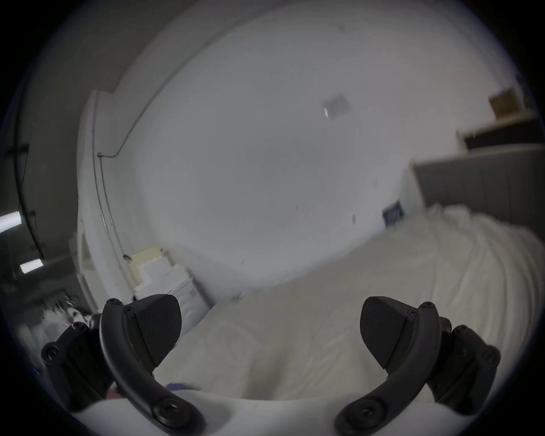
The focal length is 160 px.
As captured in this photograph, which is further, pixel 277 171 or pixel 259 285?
pixel 259 285

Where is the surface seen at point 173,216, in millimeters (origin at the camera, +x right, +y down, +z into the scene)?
(-1073, -20, 1527)

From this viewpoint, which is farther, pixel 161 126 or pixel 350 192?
pixel 161 126

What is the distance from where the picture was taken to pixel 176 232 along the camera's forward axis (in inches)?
60.85

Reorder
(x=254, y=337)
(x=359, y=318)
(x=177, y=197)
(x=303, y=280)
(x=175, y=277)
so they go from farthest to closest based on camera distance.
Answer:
(x=177, y=197) → (x=175, y=277) → (x=303, y=280) → (x=254, y=337) → (x=359, y=318)

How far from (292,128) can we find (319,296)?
1146mm

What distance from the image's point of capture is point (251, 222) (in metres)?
1.299

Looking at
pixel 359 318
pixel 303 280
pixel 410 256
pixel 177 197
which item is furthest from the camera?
pixel 177 197

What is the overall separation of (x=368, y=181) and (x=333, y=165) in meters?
0.286

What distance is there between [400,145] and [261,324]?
1.561 meters

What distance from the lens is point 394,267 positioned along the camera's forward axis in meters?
0.579

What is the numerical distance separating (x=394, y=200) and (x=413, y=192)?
20.0 cm

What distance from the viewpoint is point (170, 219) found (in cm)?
154.4

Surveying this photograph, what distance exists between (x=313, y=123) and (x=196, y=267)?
1.735 meters

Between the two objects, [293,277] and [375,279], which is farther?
[293,277]

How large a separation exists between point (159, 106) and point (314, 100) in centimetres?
183.8

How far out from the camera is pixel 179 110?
4.258 ft

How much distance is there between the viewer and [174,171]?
1433 millimetres

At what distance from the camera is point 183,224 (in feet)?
4.920

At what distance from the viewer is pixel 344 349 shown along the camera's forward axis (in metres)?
0.382

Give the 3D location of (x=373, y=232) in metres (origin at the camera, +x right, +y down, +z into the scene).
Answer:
(0.766, 0.108, 1.066)

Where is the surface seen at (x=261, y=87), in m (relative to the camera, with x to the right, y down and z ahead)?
(-0.094, -1.117, 1.074)

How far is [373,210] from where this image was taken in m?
1.045
